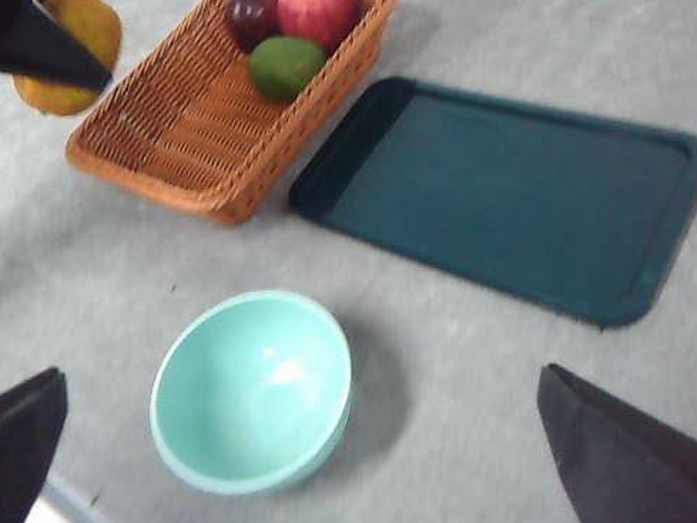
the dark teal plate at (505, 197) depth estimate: 0.453 m
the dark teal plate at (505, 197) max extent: 0.266 m
